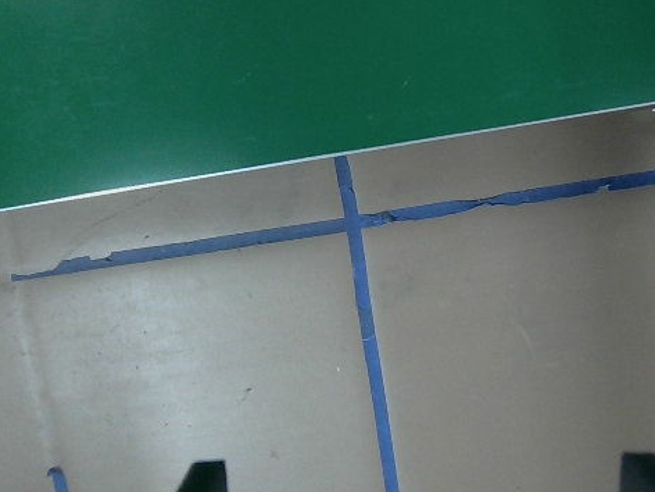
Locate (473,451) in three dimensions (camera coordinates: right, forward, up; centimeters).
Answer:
(10.9, 47.6, -15.2)

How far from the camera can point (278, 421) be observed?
485 mm

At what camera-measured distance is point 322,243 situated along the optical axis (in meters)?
0.464

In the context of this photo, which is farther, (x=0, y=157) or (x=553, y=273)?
(x=553, y=273)

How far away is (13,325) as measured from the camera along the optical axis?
0.490 metres

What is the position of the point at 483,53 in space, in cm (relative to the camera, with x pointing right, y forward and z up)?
(9.1, 36.8, 11.2)

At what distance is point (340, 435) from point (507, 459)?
0.125 metres

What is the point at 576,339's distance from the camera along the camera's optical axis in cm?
45.9

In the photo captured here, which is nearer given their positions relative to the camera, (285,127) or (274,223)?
(285,127)

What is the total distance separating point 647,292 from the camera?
450mm

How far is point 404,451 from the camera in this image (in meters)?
0.480

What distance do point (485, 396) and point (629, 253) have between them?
14.6 centimetres

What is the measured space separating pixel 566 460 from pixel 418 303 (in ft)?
0.535

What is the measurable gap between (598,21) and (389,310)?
23.4 cm

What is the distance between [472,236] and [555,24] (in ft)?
0.507

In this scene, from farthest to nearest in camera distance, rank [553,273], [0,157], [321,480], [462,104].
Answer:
[321,480] → [553,273] → [0,157] → [462,104]

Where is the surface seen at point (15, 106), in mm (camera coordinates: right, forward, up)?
(-185, 396, 83)

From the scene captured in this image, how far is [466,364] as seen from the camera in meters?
0.468

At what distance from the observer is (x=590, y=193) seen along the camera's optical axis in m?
0.443

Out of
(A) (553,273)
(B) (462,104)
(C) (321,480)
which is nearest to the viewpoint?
(B) (462,104)

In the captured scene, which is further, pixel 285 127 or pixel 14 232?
pixel 14 232

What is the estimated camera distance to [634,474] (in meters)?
0.133

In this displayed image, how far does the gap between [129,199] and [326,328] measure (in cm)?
16.8
